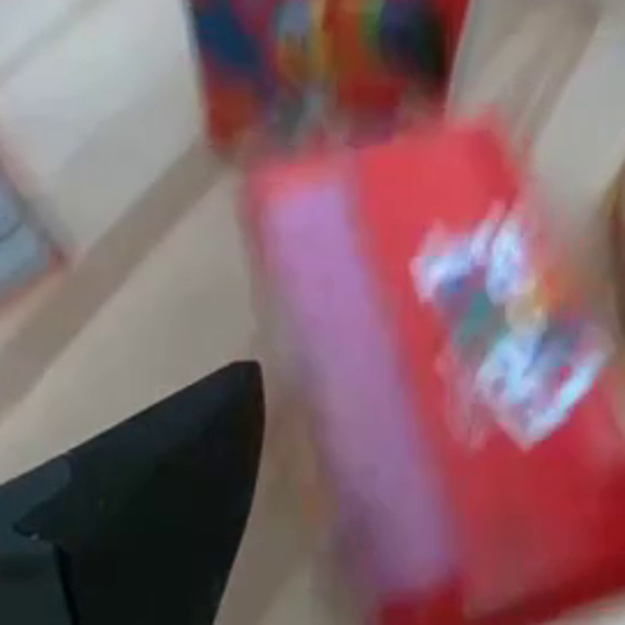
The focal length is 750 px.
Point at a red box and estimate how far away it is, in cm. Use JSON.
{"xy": [497, 517], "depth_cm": 8.9}
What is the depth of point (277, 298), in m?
0.11
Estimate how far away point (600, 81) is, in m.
0.28
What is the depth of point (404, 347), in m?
0.10
